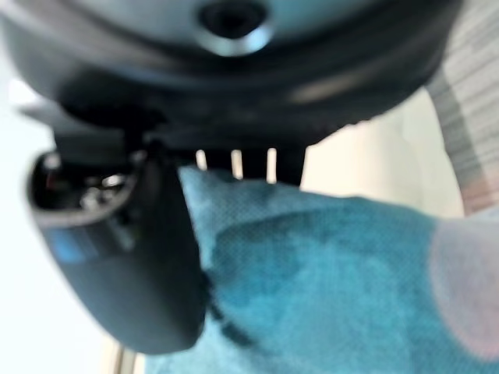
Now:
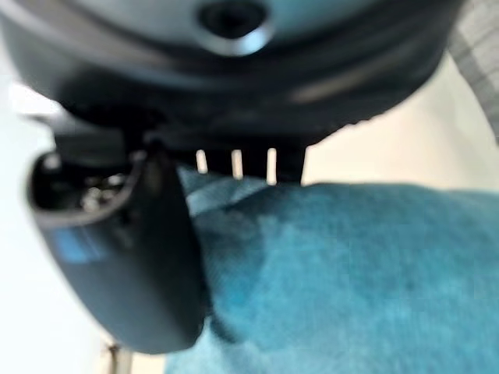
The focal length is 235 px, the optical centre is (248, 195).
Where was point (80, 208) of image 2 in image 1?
on the gripper
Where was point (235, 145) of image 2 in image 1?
on the gripper
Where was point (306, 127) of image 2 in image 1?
on the gripper
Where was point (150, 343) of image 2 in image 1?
on the gripper
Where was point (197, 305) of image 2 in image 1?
on the gripper
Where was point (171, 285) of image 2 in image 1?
on the gripper
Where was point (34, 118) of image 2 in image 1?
on the gripper
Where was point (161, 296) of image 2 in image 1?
on the gripper
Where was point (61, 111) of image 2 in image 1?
moved
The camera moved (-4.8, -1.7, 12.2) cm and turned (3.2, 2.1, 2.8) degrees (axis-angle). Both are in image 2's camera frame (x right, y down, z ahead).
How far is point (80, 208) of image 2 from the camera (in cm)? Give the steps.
Same point in image 1: it moves with the camera, so can't triangulate
Estimated depth ≈ 5.4 cm
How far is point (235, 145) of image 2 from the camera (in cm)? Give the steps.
Same point in image 1: it moves with the camera, so can't triangulate
Estimated depth ≈ 7.7 cm
